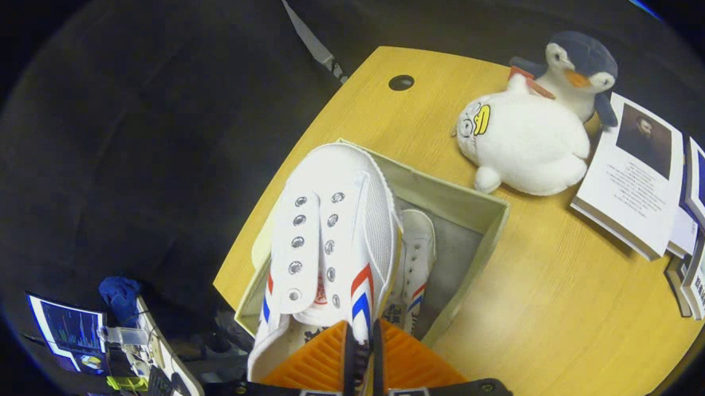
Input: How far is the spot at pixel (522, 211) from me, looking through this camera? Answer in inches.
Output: 12.8 in from the camera.
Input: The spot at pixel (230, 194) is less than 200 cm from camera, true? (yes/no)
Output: yes
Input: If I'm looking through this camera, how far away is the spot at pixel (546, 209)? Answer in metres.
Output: Depth: 0.309 m.
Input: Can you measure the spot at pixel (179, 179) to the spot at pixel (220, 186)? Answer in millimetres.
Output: Straight line: 160 mm.
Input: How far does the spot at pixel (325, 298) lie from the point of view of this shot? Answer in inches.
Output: Somewhere near 5.3 in.
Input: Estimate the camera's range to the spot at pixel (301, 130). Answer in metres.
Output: It's roughly 0.980 m from the lens.
